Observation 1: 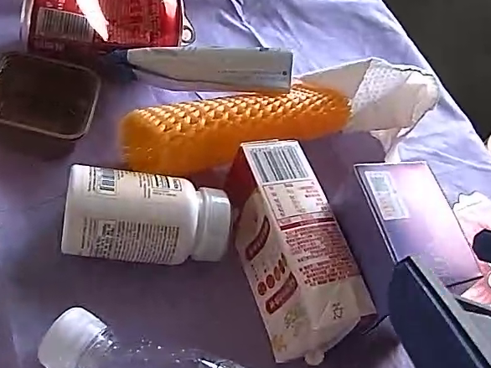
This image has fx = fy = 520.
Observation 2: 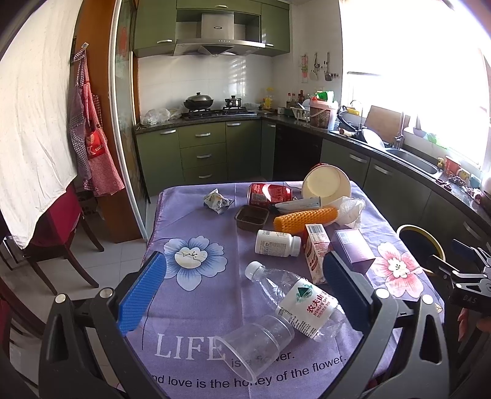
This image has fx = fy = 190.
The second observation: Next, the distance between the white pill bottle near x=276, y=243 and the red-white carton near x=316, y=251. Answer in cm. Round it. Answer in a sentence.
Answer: It comes to 7 centimetres.
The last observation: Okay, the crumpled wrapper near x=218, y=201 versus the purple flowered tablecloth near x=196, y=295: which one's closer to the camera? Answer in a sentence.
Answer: The purple flowered tablecloth is nearer the lens.
